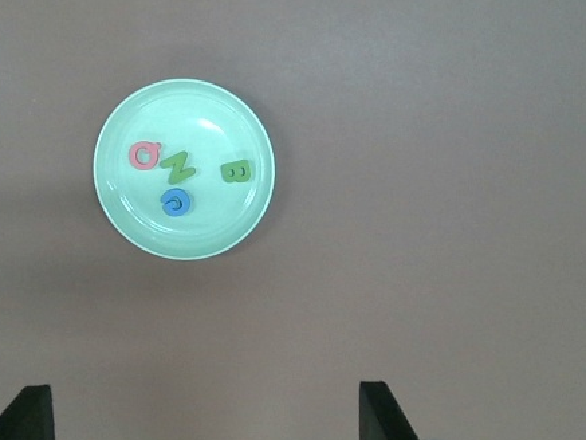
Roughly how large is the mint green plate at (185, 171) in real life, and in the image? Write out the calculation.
True span ≈ 19.7 cm
Edges: (184, 79), (184, 259)
Apparent span = 259 − 79 = 180 px
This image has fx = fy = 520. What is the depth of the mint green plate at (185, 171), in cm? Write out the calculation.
Depth = focal length × true span / apparent span = 520 × 19.7 / 180 = 56.9 cm
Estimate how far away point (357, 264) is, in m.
0.60
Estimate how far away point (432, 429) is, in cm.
63.6
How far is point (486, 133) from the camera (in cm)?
57.4
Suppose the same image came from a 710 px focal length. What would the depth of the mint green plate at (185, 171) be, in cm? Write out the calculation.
Depth = focal length × true span / apparent span = 710 × 19.7 / 180 = 77.7 cm
